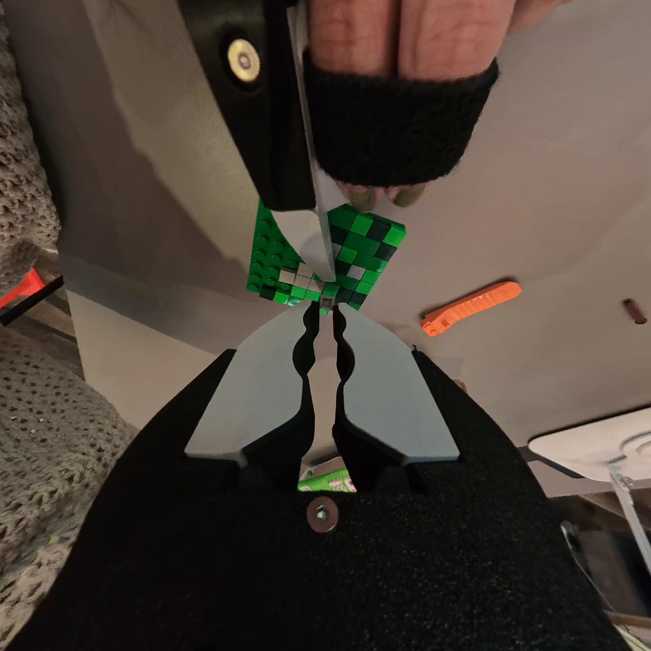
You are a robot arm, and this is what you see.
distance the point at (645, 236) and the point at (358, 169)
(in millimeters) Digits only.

201

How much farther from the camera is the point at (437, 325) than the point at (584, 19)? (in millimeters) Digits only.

113

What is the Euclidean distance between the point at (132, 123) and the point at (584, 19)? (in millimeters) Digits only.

228

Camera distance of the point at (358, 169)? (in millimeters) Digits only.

70

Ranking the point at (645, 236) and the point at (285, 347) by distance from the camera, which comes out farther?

point at (645, 236)

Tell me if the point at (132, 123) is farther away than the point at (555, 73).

Yes.

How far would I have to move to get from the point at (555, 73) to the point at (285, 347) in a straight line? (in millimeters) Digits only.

168

